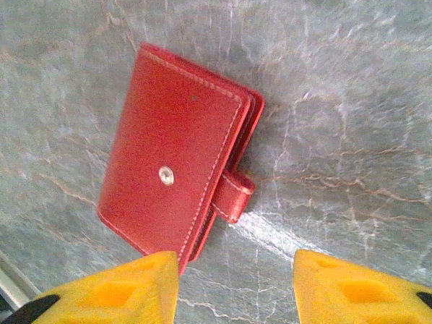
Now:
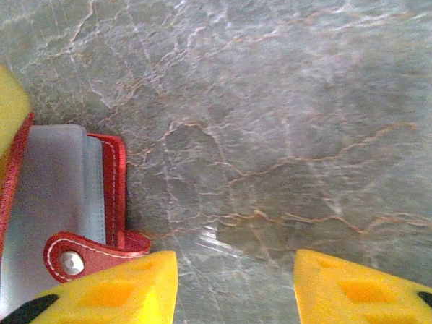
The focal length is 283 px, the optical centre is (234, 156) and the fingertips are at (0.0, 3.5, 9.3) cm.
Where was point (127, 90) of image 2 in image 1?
[276, 54]
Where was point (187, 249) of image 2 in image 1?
[282, 195]
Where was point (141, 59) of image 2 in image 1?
[300, 32]
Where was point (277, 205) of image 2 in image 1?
[377, 180]
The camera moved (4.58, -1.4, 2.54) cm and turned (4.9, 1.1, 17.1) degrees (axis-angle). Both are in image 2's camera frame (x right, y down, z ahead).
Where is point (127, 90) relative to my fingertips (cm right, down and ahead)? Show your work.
Match in image 1: (276, 54)
Lens distortion: small
Corrected for the turn = (276, 54) rotated by (-4.9, -1.1, -17.1) degrees = (242, 74)
Shift in x = 242 - 127 = 115 px
Pixels from centre = 242 - 234 = 8 px
Depth = (focal length * move right - pixels from centre * move ahead) / shift = (283 * 4.58 - 8 * 2.54) / 115 = (1296.14 - 20.32) / 115 = 1275.82 / 115 = 11.1 cm
Right of the camera = (x - centre x) * depth / focal length = (127 - 234) * 11.1 / 283 = -4.2 cm
Down from the camera = (y - centre y) * depth / focal length = (90 - 156) * 11.1 / 283 = -2.6 cm
From the fingertips = (right, down, depth) - fingertips = (-4.2, -2.6, 11.1) - (0.0, 3.5, 9.3) = (-4.2, -6.1, 1.8) cm
Would the fingertips close on that exact spot? no
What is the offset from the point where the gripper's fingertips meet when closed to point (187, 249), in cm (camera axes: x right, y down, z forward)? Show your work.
Match in image 1: (282, 195)
Lens distortion: small
Corrected for the turn = (282, 195) rotated by (-4.9, -1.1, -17.1) degrees = (290, 204)
Shift in x = 290 - 187 = 103 px
Pixels from centre = 290 - 234 = 56 px
Depth = (focal length * move right - pixels from centre * move ahead) / shift = (283 * 4.58 - 56 * 2.54) / 103 = (1296.14 - 142.24) / 103 = 1153.9 / 103 = 11.2 cm
Right of the camera = (x - centre x) * depth / focal length = (187 - 234) * 11.2 / 283 = -1.9 cm
Down from the camera = (y - centre y) * depth / focal length = (249 - 156) * 11.2 / 283 = 3.7 cm
From the fingertips = (right, down, depth) - fingertips = (-1.9, 3.7, 11.2) - (0.0, 3.5, 9.3) = (-1.9, 0.2, 1.9) cm
Would the fingertips close on that exact spot? no
